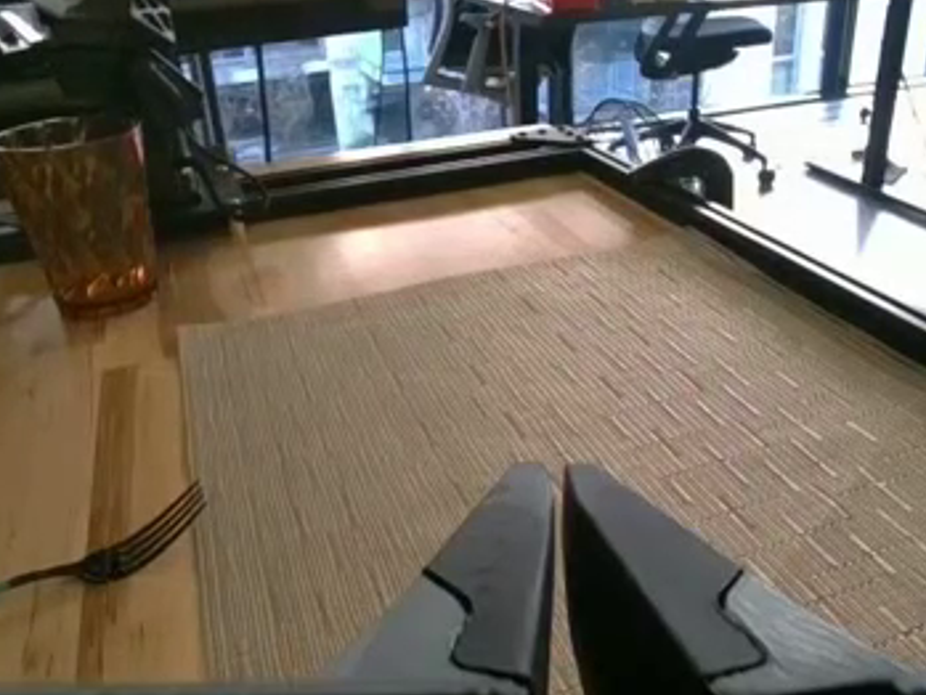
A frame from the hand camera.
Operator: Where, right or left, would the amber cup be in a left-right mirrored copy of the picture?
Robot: right
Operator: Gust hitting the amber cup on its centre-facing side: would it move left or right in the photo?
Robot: left
